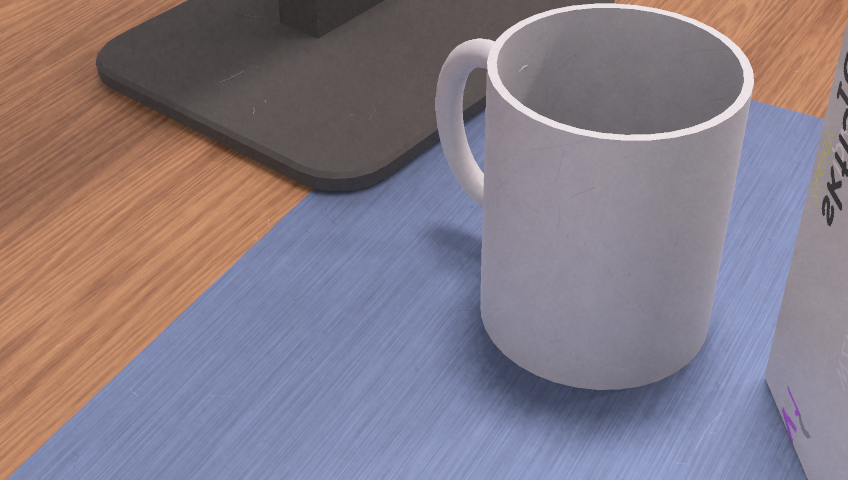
more remote of the surface at x=63, y=25 and the mug at pixel x=598, y=204	surface at x=63, y=25
less depth (the surface at x=633, y=0 vs the surface at x=695, y=47)	surface at x=695, y=47
the surface at x=496, y=150 camera range (inches)	15.3
measured depth of the surface at x=556, y=83 (inches)	17.0
the mug at pixel x=598, y=204 / the surface at x=633, y=0 distance (inches)	11.5
the surface at x=289, y=90 distance to camera (inches)	21.6
3D dist the surface at x=63, y=25 to the surface at x=496, y=150 (inches)	12.5
